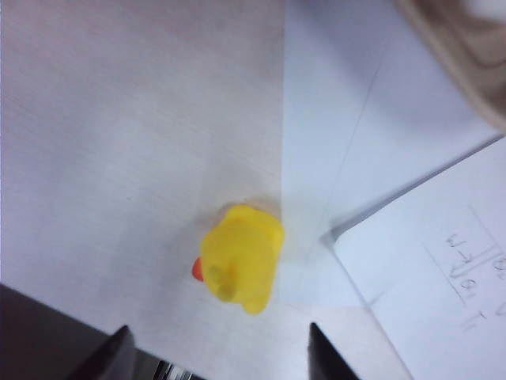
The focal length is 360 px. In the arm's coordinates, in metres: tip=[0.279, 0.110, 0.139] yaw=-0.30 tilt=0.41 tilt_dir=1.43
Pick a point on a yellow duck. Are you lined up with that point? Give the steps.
Yellow duck: at (236, 263)
Where the gripper would land: (248, 253)
Offset right in the picture ≈ -0.005 m
Offset up in the picture ≈ -0.004 m
Picture right, in the arm's axes = (cos(yaw), sin(yaw)) = (cos(-0.30), sin(-0.30)) = (0.955, -0.296)
Picture up, in the arm's axes = (-sin(yaw), cos(yaw)) = (0.296, 0.955)
Move = offset right × picture right + offset up × picture up = -0.005 × (0.955, -0.296) + (-0.004) × (0.296, 0.955) = (-0.006, -0.002) m
Target = tip + move = (0.279, 0.110) + (-0.006, -0.002) = (0.273, 0.108) m
Length of the move = √((-0.006)² + (-0.002)²) = 0.006 m
Lined up (within 0.02 m)? 0.006 < 0.02, so yes
